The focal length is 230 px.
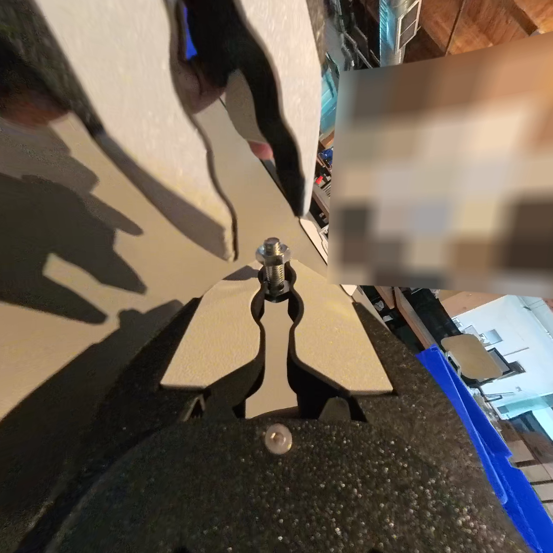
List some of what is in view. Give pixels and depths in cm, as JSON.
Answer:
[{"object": "bolt", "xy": [274, 274], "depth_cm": 10.6}, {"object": "silver hex nut", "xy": [271, 253], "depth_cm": 10.2}]

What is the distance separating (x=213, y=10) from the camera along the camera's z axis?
0.074 m

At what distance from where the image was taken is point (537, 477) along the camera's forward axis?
5.635 ft

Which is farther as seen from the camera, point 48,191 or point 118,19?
point 48,191

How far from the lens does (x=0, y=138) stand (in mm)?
136

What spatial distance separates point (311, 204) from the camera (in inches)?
75.20

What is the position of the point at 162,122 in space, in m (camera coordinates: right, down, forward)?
(-0.031, -0.042, 0.063)

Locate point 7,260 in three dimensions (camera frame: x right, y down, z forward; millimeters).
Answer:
(-126, -7, 109)

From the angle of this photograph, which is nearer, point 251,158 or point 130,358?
point 130,358

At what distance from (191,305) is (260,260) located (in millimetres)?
35

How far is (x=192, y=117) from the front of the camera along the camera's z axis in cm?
6.7

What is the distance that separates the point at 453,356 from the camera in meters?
1.728

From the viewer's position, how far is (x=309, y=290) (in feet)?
0.323

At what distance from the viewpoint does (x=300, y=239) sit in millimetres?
498

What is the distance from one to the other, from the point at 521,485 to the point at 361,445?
520mm

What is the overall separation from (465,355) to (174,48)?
222.1 centimetres

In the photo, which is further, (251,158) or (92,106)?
(251,158)

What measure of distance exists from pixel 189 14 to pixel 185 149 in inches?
2.32
